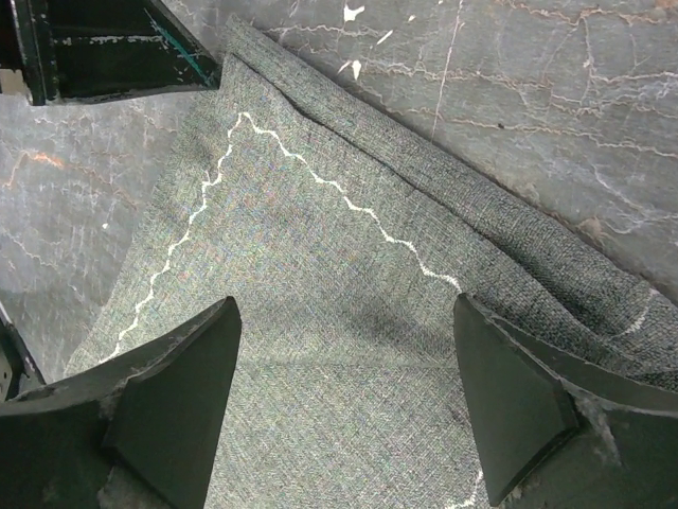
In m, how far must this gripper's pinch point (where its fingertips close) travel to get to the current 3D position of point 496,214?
0.061

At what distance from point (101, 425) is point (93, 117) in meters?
0.326

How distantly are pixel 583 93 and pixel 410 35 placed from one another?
0.072 m

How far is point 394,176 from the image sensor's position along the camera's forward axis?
178mm

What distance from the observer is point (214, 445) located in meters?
0.121

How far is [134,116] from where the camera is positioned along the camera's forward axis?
0.302 meters

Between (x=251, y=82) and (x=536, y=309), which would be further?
(x=251, y=82)

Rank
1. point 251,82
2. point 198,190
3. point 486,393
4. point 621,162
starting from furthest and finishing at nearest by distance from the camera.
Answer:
point 198,190, point 251,82, point 621,162, point 486,393

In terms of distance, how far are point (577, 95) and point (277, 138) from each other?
127 millimetres

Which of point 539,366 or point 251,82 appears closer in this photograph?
point 539,366

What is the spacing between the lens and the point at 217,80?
0.231 meters

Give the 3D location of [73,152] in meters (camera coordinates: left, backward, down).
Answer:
(0.202, -0.352, -0.078)

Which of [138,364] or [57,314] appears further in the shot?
[57,314]

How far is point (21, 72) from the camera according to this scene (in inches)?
6.69

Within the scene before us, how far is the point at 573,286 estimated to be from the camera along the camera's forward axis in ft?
0.467

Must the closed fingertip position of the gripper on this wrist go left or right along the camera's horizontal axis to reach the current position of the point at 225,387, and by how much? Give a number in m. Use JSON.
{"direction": "left", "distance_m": 0.034}

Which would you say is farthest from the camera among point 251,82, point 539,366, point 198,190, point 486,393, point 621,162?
point 198,190

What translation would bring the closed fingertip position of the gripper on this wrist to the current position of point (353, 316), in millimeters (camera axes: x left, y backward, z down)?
(-4, -45, 9)

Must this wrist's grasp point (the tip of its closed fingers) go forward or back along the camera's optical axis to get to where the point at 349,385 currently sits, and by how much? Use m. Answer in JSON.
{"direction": "forward", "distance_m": 0.053}

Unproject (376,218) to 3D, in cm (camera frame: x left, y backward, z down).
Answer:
(-1.5, -18.6, -1.4)

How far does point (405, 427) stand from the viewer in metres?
0.187

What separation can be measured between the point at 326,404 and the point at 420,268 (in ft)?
0.266

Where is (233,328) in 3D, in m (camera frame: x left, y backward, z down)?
(0.032, -0.139, 0.022)

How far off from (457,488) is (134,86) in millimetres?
215

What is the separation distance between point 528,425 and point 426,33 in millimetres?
152

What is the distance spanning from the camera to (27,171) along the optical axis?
402mm

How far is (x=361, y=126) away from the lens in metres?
0.188
